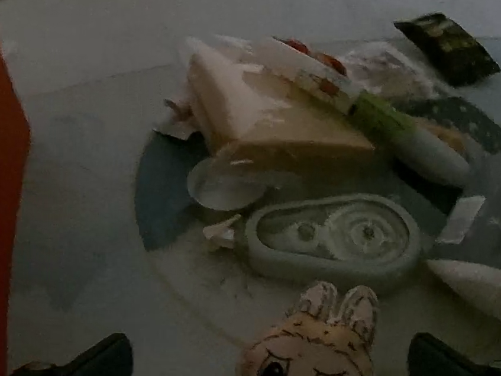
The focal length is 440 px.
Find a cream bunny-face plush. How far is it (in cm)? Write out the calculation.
Location: (311, 370)
Edges: (241, 358), (372, 358)
Size in the image = 372 − 241 = 131 px
True size ≈ 4.4 cm
Distance from the camera = focal length × true size ÷ size in the image = 440 × 4.4 ÷ 131 = 14.8 cm
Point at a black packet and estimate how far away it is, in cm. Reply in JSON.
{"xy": [447, 48], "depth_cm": 30.2}
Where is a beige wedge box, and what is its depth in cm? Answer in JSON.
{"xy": [270, 115], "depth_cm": 21.6}
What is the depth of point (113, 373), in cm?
11.7
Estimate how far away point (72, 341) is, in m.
0.18
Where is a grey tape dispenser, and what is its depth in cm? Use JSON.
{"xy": [329, 240], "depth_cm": 19.8}
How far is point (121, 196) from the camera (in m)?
0.24
